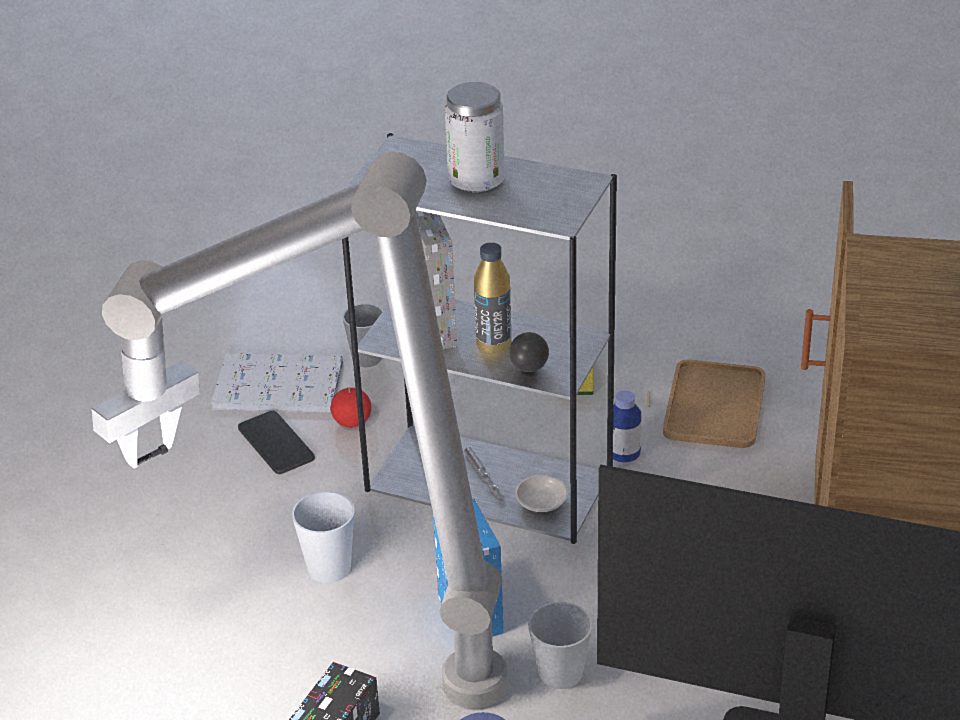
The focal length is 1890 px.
Estimate the camera's range to the bottle at (492, 301). [meters] Depth: 2.66 metres.
Camera distance of the jar at (474, 137)? [meters] 2.50 metres.
Range to the cup at (560, 642)? [meters] Estimated at 2.59 metres.
How long would a straight line from the bottle at (492, 301) to the cup at (560, 642) be? [meters] 0.48 metres or so.
The point at (692, 673) and the tray at (714, 403): which is further from the camera? The tray at (714, 403) is the farther one.
How much is the distance from the jar at (474, 137) to the point at (357, 139)? [meters] Looks like 1.27 metres.
Judging from the image, how far is the tray at (714, 403) from the point at (946, 474)? [meters] I'd say 0.68 metres.
From the camera, how far is the point at (914, 549)? [meters] Depth: 2.14 metres.
